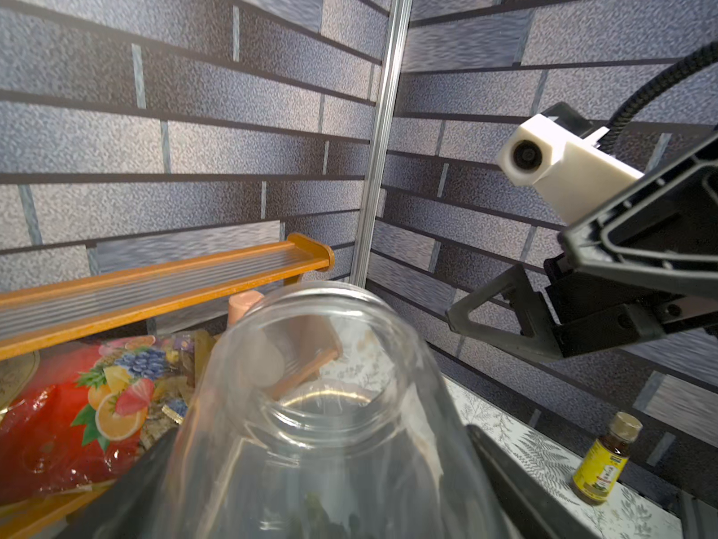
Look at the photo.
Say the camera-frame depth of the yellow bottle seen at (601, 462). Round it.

47 centimetres

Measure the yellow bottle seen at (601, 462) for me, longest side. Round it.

15 centimetres

